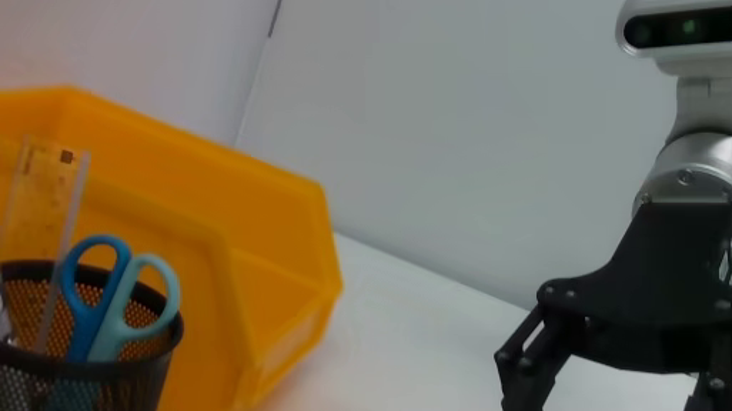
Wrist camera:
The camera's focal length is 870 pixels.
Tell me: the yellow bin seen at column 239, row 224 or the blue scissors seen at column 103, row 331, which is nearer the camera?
Pretty sure it's the blue scissors.
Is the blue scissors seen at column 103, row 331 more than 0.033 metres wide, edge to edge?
Yes
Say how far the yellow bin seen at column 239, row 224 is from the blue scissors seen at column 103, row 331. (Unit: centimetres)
I get 20.0 centimetres.
